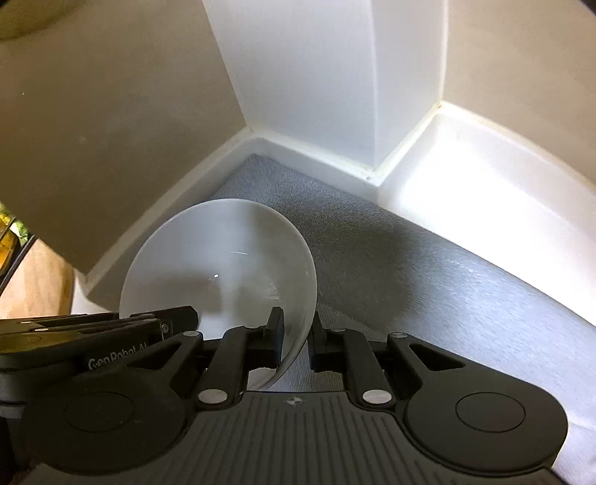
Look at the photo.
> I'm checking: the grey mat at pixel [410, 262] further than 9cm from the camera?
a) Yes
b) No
a)
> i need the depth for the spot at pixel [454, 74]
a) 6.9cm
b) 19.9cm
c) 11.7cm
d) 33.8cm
b)
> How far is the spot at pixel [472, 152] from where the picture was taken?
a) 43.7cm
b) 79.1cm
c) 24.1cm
c)
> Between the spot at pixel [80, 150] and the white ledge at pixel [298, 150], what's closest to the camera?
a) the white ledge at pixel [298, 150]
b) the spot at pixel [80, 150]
b)
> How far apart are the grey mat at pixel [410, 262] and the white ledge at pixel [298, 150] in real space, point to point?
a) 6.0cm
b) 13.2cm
b)
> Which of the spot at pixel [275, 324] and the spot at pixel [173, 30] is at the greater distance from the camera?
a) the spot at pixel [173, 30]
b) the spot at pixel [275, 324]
a)
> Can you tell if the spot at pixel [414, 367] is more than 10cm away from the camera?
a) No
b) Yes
a)
